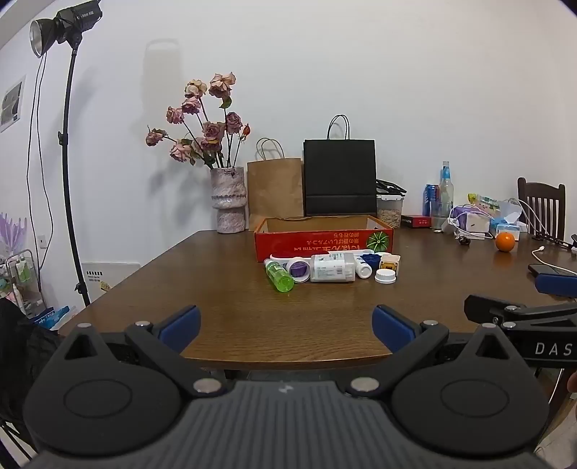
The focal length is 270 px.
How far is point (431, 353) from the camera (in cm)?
7.2
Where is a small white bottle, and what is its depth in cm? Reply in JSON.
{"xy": [362, 268], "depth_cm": 49.8}
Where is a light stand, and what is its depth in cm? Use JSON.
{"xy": [65, 162], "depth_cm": 70.3}
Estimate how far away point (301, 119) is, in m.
0.97
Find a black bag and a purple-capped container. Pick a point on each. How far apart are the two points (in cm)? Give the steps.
Black bag: at (339, 177), depth ≈ 91.3 cm
Purple-capped container: at (299, 270), depth ≈ 50.2 cm
Offset across the image ≈ 31.9 cm
Depth offset = 91.3 − 50.2 = 41.1 cm
Total distance = √(offset across the image² + depth offset²) = √(31.9² + 41.1²) = 52.0 cm
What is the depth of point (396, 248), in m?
0.69
